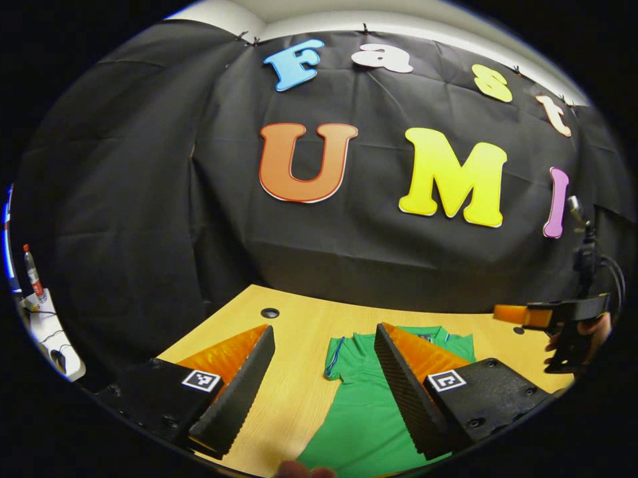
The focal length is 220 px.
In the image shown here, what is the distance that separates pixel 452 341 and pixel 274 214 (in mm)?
641

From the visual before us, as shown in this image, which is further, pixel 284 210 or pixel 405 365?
pixel 284 210

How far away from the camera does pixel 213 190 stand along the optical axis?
0.62 metres

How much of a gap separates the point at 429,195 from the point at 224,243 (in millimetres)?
666

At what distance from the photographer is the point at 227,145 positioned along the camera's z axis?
591 millimetres

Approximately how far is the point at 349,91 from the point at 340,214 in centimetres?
46.9

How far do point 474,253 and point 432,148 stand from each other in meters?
0.37

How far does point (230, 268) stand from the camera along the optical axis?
2.299 ft

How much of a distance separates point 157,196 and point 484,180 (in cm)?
98.3

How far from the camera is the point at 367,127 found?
53.3 centimetres

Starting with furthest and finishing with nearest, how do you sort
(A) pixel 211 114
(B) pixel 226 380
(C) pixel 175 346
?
(A) pixel 211 114, (C) pixel 175 346, (B) pixel 226 380

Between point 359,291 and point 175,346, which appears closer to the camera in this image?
point 175,346

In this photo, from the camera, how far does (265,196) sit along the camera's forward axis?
0.62m

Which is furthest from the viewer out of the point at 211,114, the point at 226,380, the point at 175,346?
the point at 211,114

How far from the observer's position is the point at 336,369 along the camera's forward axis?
33.7 centimetres

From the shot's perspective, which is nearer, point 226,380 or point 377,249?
point 226,380

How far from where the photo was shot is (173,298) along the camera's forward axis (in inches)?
23.44

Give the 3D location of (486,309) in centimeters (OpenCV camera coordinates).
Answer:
(56.6, 26.9, 51.5)

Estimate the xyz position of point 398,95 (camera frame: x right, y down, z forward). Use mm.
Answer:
(240, -516, 484)

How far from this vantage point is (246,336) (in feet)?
0.40

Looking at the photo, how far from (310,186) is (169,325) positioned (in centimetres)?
74.6

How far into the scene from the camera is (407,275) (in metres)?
0.56

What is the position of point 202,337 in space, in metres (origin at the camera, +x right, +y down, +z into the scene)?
(-0.265, 0.248, 0.376)
